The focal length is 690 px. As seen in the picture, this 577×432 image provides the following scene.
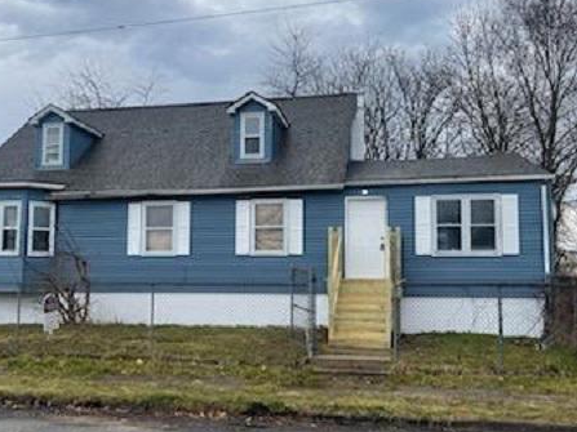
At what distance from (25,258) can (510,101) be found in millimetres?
22372

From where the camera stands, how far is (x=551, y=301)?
16.5 meters

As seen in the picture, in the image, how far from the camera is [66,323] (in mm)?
18013

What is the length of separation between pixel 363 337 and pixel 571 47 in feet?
70.0

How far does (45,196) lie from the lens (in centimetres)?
1954

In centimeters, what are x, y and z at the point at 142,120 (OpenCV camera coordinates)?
(-476, -312, 2254)

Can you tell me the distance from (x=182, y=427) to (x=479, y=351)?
25.9ft

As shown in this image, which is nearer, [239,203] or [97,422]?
[97,422]

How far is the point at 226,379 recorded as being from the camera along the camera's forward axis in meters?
11.2

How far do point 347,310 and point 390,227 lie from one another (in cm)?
278

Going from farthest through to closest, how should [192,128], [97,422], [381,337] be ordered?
[192,128], [381,337], [97,422]

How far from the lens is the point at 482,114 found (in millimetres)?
32521

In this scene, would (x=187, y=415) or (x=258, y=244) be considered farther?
(x=258, y=244)

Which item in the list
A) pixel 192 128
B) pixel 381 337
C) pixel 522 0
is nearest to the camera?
pixel 381 337

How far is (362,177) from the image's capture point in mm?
17916

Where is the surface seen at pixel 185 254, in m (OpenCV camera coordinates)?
(-2.81, 1.05, 18.78)

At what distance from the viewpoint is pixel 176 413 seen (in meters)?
9.07

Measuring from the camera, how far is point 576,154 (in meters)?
30.2

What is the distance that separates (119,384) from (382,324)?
6499 mm

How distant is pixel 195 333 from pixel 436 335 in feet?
18.8

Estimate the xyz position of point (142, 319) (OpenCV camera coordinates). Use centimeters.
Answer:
(-400, 283, 1884)

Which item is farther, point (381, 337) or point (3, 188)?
point (3, 188)

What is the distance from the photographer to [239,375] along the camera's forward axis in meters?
11.5
